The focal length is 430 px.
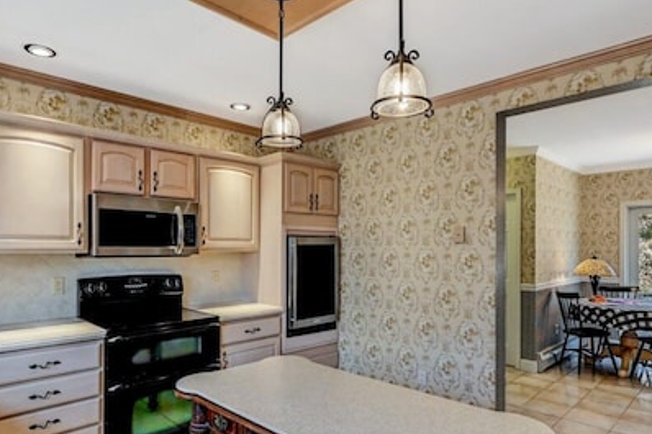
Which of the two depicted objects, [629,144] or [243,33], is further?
[629,144]

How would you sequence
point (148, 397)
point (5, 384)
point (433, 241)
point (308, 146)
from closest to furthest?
1. point (5, 384)
2. point (148, 397)
3. point (433, 241)
4. point (308, 146)

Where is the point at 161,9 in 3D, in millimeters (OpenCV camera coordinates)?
(-782, -979, 2069)

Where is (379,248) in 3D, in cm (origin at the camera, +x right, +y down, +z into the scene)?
(45, 27, 366)

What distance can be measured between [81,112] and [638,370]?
20.0 feet

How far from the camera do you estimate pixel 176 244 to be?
10.1 ft

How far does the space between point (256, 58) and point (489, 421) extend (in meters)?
2.23

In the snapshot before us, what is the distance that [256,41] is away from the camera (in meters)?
2.39

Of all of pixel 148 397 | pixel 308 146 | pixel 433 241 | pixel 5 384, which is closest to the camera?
pixel 5 384

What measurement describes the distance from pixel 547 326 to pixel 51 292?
16.6 feet

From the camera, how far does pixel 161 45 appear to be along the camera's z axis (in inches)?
95.4

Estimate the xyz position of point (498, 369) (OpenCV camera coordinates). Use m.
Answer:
(1.16, 1.03, 2.87)

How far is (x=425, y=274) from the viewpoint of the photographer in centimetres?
332

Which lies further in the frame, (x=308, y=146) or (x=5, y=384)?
(x=308, y=146)

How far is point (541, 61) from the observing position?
267cm

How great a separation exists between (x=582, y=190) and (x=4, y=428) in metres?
6.98

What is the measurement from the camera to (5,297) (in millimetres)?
2613

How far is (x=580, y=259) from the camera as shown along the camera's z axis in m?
6.26

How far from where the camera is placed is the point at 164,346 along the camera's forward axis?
2723 millimetres

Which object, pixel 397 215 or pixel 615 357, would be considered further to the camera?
pixel 615 357

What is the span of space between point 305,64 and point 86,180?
1.58 metres

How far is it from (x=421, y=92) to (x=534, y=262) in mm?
4033

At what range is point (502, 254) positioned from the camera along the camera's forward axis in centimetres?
293
